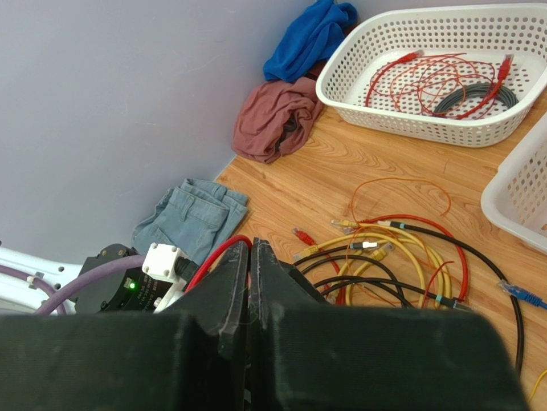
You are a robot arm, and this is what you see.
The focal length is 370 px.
* **the spot at (233, 142) camera range:** 85.0 centimeters
* **depth reading for the spot at (363, 145):** 69.1 centimeters
* **the spot at (525, 230) depth value:** 39.7 centimeters
* **distance camera to the spot at (33, 30):** 55.3 centimeters
* **the spot at (168, 54) depth (from camera):** 70.3 centimeters
* **depth to the spot at (450, 206):** 55.6 centimeters
* **the spot at (534, 272) depth estimate:** 46.8 centimeters
* **Euclidean the spot at (525, 230)–the spot at (534, 272):** 10.6 centimeters
